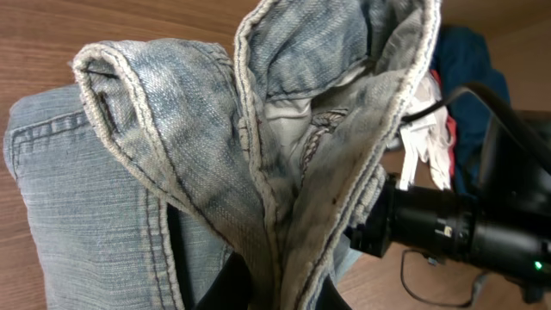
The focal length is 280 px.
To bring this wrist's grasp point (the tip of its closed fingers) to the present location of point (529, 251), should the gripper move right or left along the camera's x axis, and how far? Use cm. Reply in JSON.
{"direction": "right", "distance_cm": 17.6}

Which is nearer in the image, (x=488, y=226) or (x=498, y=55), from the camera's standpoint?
(x=488, y=226)

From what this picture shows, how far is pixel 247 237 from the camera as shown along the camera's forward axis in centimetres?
8.3

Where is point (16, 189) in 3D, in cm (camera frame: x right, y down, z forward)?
(-17.5, 2.3, 18.7)

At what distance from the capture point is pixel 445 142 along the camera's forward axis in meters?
0.519

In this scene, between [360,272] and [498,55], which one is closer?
[360,272]

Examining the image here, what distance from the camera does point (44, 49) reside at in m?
0.213

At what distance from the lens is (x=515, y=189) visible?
18.8 centimetres

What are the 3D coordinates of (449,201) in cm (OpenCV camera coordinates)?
(13.9, 3.6, 22.2)

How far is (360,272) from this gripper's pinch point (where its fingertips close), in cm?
28.8

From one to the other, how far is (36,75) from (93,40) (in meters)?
0.053

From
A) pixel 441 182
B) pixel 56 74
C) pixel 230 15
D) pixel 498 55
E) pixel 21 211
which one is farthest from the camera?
pixel 498 55

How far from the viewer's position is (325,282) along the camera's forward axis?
2.57 inches

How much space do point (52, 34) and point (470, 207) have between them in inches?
13.91

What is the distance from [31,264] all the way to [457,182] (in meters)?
0.605

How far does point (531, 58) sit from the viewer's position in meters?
0.675

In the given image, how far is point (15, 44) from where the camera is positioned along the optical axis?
0.204 m

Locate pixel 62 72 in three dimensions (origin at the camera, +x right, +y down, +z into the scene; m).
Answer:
(-0.167, -0.065, 0.216)

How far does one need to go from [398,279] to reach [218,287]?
1.266ft

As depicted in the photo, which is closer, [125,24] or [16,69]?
[16,69]

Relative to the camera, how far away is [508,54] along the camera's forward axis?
0.702 m

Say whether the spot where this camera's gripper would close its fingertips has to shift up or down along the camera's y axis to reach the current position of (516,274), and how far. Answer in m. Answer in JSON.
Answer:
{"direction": "down", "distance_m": 0.052}

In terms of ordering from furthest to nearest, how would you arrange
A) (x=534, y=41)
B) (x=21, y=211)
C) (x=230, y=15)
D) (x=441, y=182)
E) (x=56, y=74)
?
(x=534, y=41)
(x=441, y=182)
(x=230, y=15)
(x=56, y=74)
(x=21, y=211)

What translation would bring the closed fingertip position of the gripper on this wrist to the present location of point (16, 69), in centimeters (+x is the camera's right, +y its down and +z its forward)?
(-18.7, -9.6, 10.6)

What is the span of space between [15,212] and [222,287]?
7.91 inches

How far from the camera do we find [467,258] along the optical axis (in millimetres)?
213

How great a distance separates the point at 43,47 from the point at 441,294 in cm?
56.3
